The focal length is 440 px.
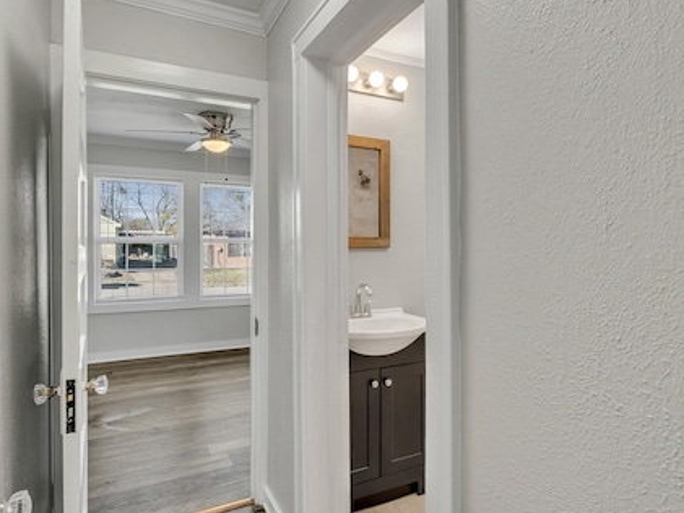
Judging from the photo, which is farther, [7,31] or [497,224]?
[7,31]

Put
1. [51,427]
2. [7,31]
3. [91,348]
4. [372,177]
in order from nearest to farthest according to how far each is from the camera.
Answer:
[7,31] < [51,427] < [372,177] < [91,348]

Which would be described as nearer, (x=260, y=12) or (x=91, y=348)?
(x=260, y=12)

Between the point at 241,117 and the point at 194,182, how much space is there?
5.11ft

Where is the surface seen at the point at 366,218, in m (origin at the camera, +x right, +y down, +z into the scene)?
(0.14, -0.21, 2.47)

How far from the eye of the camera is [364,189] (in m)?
2.48

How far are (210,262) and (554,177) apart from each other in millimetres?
5550

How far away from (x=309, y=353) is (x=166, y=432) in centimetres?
209

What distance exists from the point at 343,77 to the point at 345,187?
0.44 metres

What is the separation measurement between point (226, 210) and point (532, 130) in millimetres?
5504

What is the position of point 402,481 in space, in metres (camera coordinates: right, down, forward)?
(0.32, 1.16, 2.26)

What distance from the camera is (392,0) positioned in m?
1.32

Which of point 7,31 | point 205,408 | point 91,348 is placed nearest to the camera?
point 7,31

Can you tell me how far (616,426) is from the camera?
0.59 m

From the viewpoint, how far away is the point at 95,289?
17.3 feet

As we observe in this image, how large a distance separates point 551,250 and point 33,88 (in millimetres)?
1765

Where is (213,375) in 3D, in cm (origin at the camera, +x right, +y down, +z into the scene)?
(-131, 123, 468)

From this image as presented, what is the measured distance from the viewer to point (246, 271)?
19.8 ft

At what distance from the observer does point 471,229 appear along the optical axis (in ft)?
2.79

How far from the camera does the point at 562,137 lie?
0.66 metres

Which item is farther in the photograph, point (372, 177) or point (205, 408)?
point (205, 408)

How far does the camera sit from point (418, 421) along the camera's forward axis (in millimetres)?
2287

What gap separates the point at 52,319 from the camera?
6.32 ft
